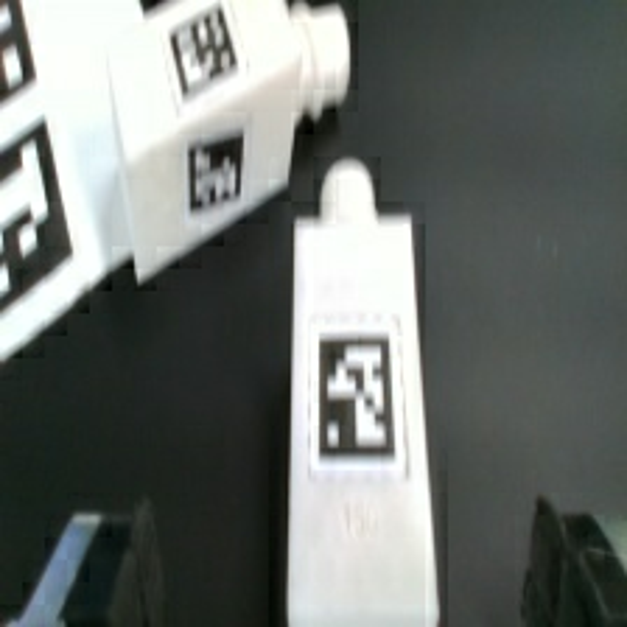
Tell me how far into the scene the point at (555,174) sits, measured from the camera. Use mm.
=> 178 millimeters
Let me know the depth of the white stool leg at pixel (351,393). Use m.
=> 0.118 meters
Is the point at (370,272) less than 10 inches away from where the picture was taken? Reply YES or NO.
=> YES
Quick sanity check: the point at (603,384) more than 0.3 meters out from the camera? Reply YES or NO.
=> NO
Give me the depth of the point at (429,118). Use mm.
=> 188 millimeters
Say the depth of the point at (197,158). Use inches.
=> 6.1 inches
